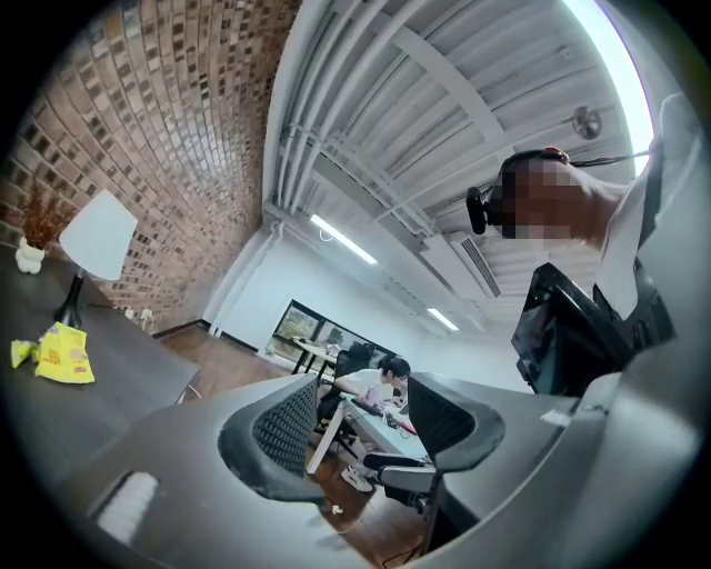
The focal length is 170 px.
Measured from the camera, the spot at pixel (262, 155) is 143 cm away.
Measured from the camera, the spot at pixel (509, 317) is 303 cm away.
Measured from the camera, the spot at pixel (390, 309) is 435 cm away.
Measured from the camera, the spot at pixel (476, 352) is 346 cm away.
Measured from the camera, the spot at pixel (387, 170) is 177 cm away.
Measured from the camera, the spot at pixel (301, 140) is 129 cm away.
From the viewpoint of this photo, the spot at pixel (266, 185) is 204 cm away.
